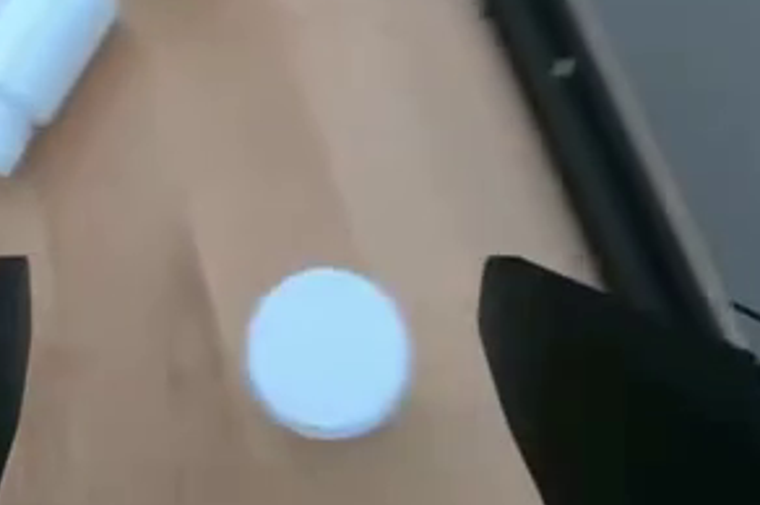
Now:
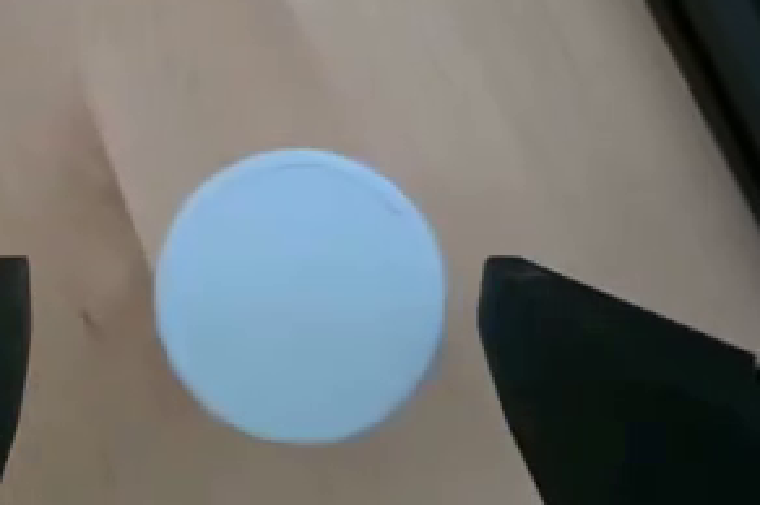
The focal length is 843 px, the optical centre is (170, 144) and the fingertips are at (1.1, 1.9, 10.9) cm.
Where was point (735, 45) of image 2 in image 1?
[608, 235]
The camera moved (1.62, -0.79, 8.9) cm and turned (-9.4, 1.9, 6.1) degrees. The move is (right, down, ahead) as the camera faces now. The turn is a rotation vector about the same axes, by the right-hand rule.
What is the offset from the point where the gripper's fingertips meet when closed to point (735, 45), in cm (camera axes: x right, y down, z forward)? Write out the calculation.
Match in image 1: (608, 235)
Lens distortion: small
Corrected for the turn = (608, 235) rotated by (9.4, -1.9, -6.1) degrees = (573, 51)
Parallax in x = 573 - 735 = -162 px
Pixels from centre = 573 - 170 = 403 px
Depth = (focal length · move right - pixels from centre · move ahead) / parallax = (843 · 1.62 - 403 · 8.9) / (-162) = (1365.66 - 3586.7) / (-162) = -2221.04 / (-162) = 13.7 cm
Right of the camera = (x - centre x) · depth / focal length = (735 - 170) · 13.7 / 843 = 9.2 cm
Down from the camera = (y - centre y) · depth / focal length = (45 - 144) · 13.7 / 843 = -1.6 cm
From the fingertips = (right, down, depth) - fingertips = (9.2, -1.6, 13.7) - (1.1, 1.9, 10.9) = (8.1, -3.5, 2.8) cm
Between the fingers? no
